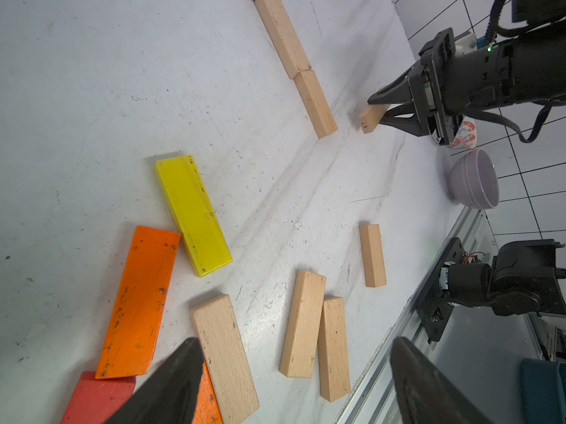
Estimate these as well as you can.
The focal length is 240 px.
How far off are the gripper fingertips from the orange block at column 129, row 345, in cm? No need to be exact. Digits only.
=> 12
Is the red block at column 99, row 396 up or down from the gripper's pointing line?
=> down
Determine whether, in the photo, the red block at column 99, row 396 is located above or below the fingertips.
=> Below.
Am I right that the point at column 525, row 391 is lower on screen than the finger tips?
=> Yes.
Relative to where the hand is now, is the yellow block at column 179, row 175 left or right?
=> left
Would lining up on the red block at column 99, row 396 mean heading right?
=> No.
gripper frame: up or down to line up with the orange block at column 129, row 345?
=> down
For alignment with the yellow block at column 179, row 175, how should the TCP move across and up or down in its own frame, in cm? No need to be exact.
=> left 9 / up 3
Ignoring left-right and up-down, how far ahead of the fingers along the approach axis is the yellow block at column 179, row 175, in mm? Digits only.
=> 115
